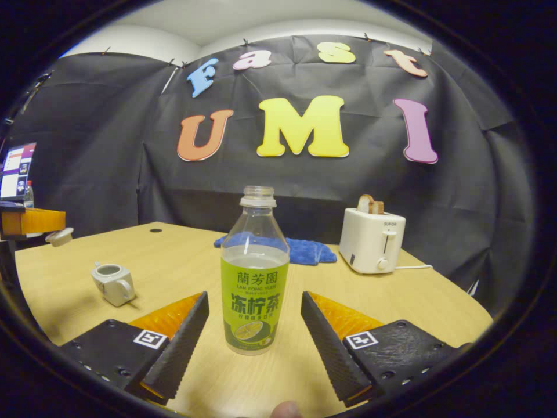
The front-to-back separation from the wooden table at (175, 255) back to the point at (358, 151) is seventeen centimetres.
Of the point at (309, 339) and the white toaster at (371, 241), the more remote from the camera is the white toaster at (371, 241).
Seen from the camera, the small white teapot at (114, 283) lies at a depth of seventeen centimetres.
The distance between the lens and the point at (111, 226) is seventy-two centimetres.
Along the camera's viewing axis, the point at (161, 158) is eighty-six centimetres out.
